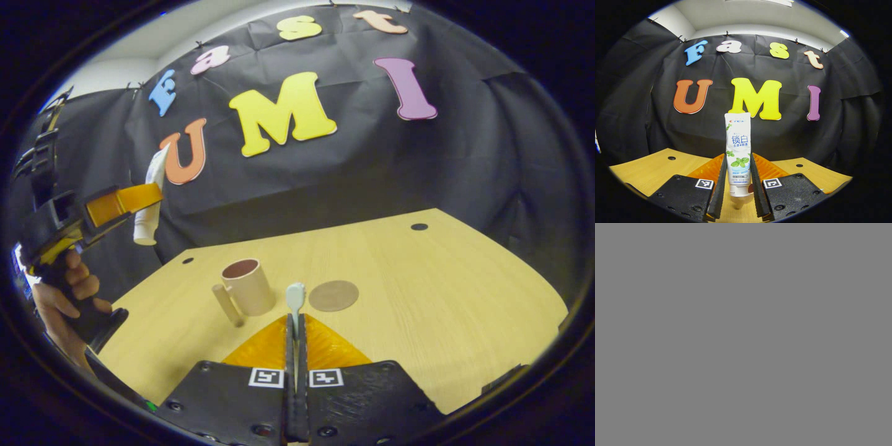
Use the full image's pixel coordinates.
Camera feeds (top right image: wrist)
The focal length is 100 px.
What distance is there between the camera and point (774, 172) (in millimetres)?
77

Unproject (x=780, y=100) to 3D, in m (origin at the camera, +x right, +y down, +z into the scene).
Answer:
(0.252, -0.087, 0.631)

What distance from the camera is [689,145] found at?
1.942ft

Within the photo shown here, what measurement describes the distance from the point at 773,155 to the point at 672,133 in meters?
0.75

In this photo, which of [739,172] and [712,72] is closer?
[739,172]

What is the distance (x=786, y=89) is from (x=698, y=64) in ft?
2.34

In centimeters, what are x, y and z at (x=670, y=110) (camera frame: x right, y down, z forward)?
(-54.9, -1.3, 59.3)

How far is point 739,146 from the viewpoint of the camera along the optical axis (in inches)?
4.51

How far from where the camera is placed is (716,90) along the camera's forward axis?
64.8 centimetres

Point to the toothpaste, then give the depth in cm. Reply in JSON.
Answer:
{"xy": [738, 145], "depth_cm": 11.5}

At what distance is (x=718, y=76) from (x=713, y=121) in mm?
358

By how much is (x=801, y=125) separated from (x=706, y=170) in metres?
0.71

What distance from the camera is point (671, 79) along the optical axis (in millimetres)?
605

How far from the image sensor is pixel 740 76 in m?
0.65

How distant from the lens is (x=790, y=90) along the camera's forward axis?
633mm

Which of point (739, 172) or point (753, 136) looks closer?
point (739, 172)

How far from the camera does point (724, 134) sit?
632 mm
